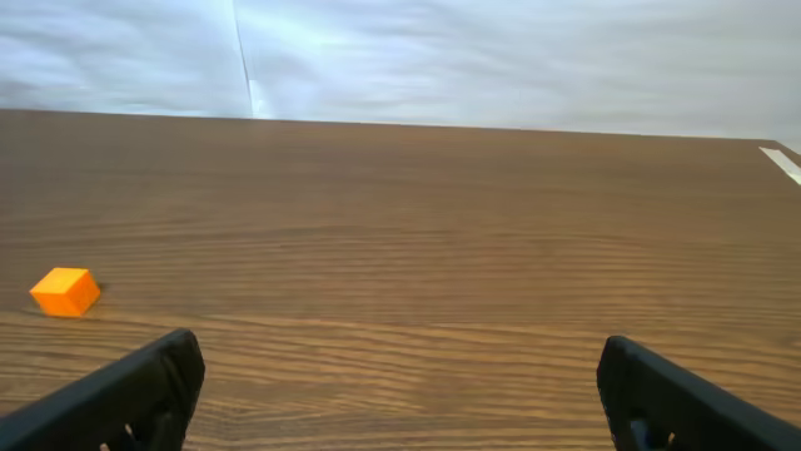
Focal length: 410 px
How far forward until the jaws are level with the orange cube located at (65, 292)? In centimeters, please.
Around 16.5 cm to go.

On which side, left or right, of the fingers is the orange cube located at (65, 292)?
I'm going with left.

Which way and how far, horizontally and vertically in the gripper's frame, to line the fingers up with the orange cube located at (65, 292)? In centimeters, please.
It's 25.0 cm left and 10.9 cm down in the gripper's frame.

